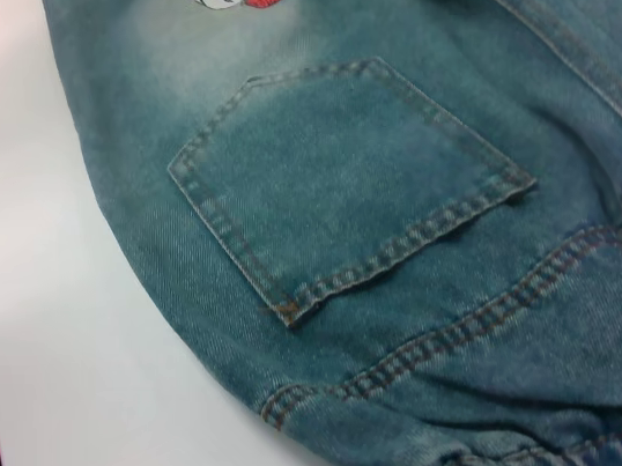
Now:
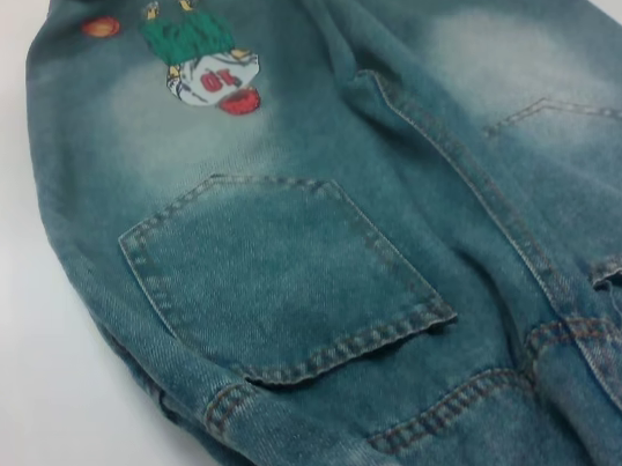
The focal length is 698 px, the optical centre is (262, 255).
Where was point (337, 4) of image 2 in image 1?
out of view
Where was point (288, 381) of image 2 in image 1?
[361, 278]
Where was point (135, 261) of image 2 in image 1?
[188, 188]
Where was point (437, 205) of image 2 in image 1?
[499, 61]
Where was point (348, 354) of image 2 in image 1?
[422, 240]
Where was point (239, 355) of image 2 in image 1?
[307, 264]
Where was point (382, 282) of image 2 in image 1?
[449, 158]
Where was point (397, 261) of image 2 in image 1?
[462, 134]
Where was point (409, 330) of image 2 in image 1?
[486, 204]
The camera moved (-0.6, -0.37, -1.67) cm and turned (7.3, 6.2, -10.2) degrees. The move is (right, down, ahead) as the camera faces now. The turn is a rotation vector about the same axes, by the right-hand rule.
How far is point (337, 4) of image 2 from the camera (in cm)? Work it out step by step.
Match in image 1: out of view, so can't triangulate
Depth ≈ 48.0 cm
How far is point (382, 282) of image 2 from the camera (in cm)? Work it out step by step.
Match in image 1: (449, 158)
Lens distortion: small
Without the rotation = (449, 158) rotated by (-7.3, -6.2, 10.2) degrees = (375, 275)
Parallax in x = 375 - 382 = -7 px, too small to triangulate
Depth ≈ 33.1 cm
